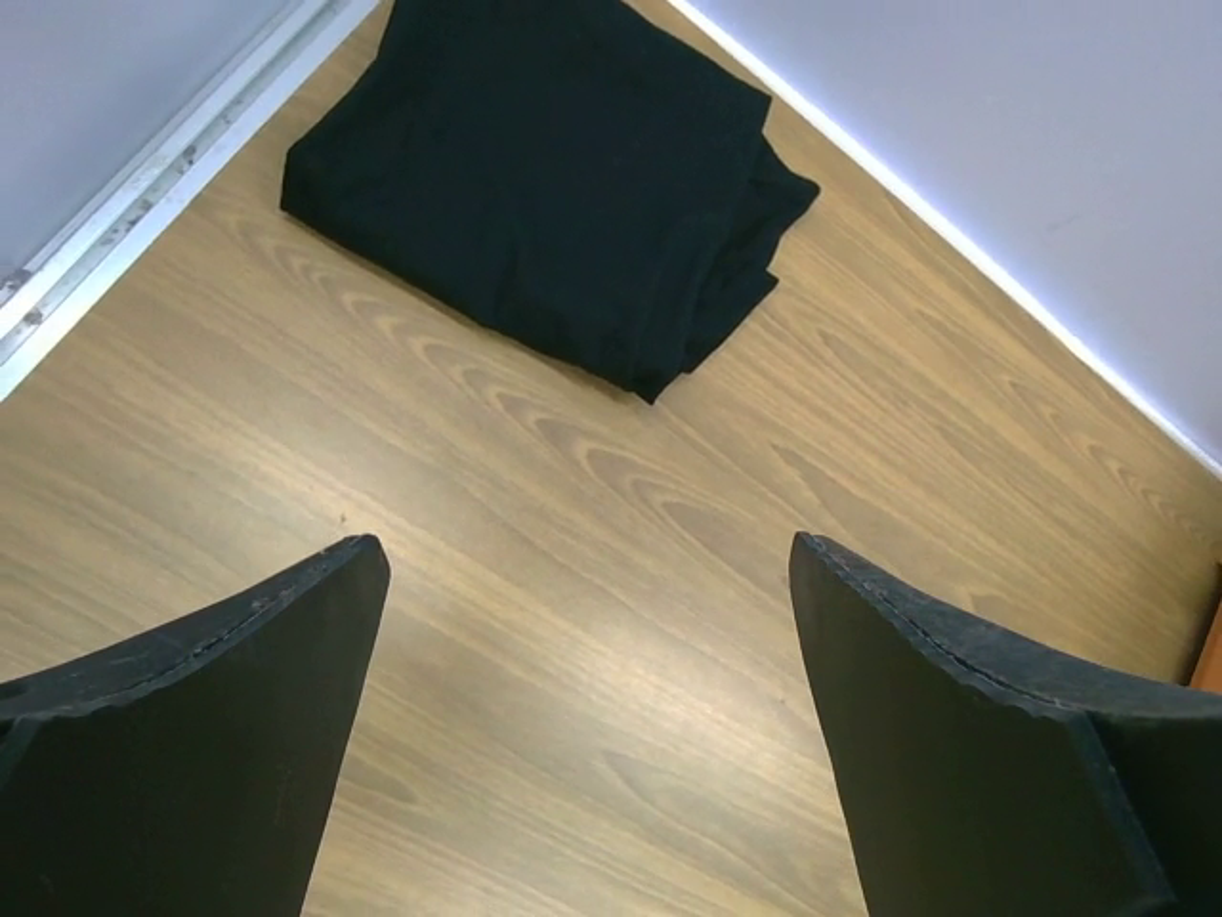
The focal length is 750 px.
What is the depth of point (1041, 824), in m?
0.07
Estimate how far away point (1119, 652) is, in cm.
57.4
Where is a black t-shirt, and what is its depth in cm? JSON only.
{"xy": [554, 172], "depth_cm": 43.9}
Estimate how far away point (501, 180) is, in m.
0.43
